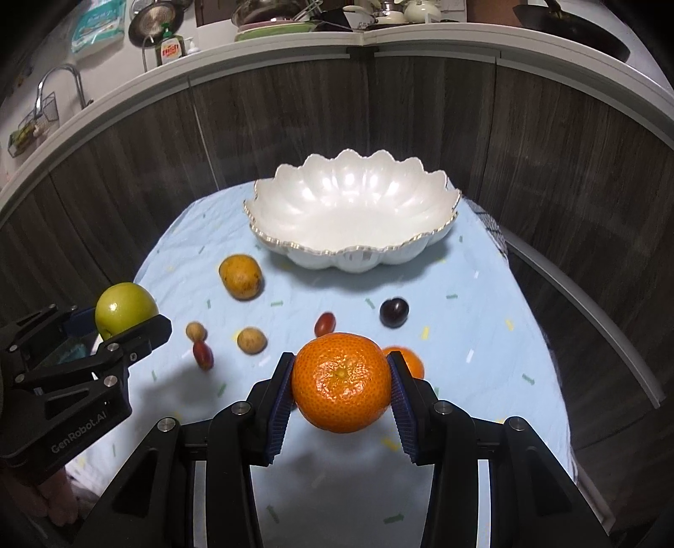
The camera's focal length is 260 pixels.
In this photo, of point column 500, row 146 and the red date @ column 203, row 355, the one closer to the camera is the red date @ column 203, row 355.
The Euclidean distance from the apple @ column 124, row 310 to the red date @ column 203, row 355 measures 13 cm.
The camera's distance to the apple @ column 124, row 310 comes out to 11 cm.
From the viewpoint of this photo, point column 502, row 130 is 32 cm away.
